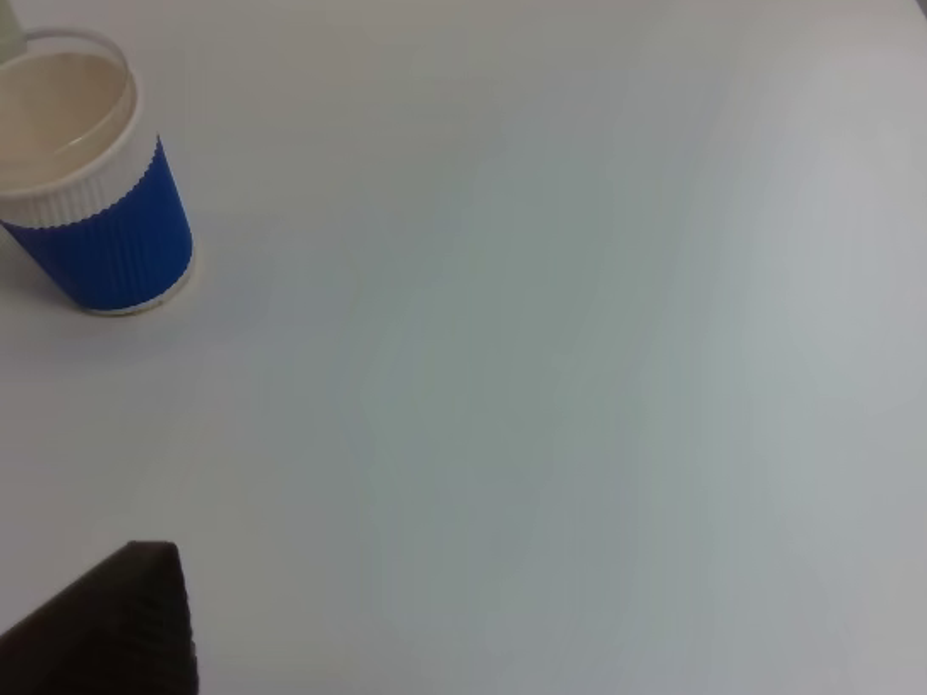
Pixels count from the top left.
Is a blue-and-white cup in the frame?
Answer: Yes.
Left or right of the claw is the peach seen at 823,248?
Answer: I can't tell, because I don't see any peach.
